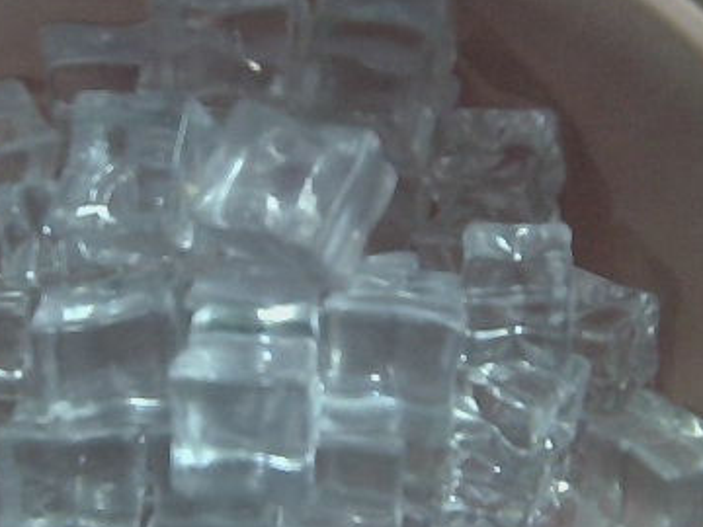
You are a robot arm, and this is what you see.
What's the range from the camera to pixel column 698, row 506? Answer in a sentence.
That's 155 millimetres.

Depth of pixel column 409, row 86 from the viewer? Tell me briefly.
About 145 millimetres from the camera.

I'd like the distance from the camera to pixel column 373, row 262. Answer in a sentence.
I'd say 149 millimetres.

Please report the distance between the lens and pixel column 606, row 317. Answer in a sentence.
The depth is 161 millimetres.

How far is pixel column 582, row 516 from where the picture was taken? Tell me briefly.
Roughly 166 millimetres from the viewpoint.

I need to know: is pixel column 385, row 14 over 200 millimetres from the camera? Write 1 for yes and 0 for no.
0

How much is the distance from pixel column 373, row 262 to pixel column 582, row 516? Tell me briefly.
Estimated: 61 millimetres.

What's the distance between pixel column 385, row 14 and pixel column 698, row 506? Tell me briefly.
Roughly 96 millimetres in a straight line.

